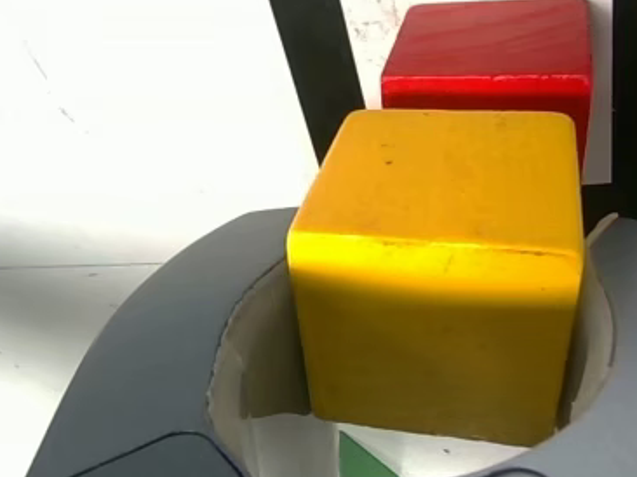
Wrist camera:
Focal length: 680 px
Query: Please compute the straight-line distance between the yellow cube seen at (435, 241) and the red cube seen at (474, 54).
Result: Approximately 0.062 m
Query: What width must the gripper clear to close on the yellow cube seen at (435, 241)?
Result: Approximately 0.039 m
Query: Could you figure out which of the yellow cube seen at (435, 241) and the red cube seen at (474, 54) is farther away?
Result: The red cube
